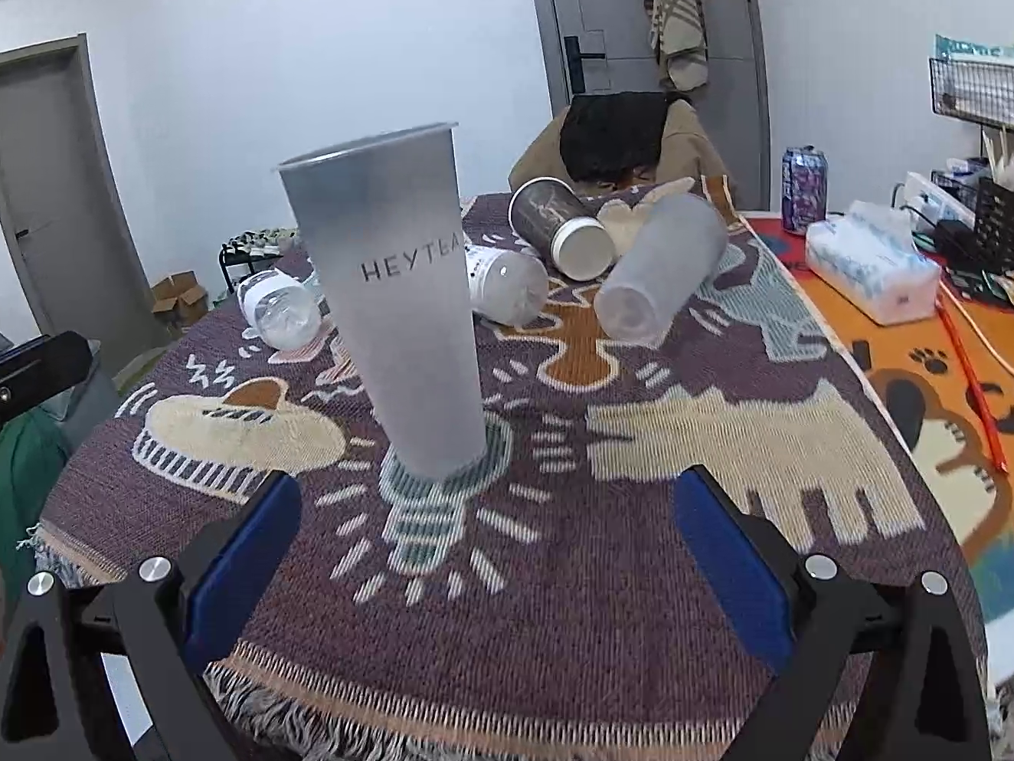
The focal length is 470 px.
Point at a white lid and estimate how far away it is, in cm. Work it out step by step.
Position in the image: (581, 250)
Edge pixels: (560, 271), (603, 227)
Size in the image = √((603 - 560)² + (271 - 227)²) = 62 px
Physical size ≈ 6.2 cm
Depth = focal length · physical size / size in the image = 470 · 6.2 / 62 = 47.0 cm
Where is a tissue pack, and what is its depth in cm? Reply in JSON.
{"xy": [866, 254], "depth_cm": 32.6}
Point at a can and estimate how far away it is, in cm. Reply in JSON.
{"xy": [802, 164], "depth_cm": 46.7}
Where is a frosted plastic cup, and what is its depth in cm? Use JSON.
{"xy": [377, 205], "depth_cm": 17.8}
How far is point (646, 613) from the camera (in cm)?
17.0
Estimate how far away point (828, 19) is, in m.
0.854
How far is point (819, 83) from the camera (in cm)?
104.4
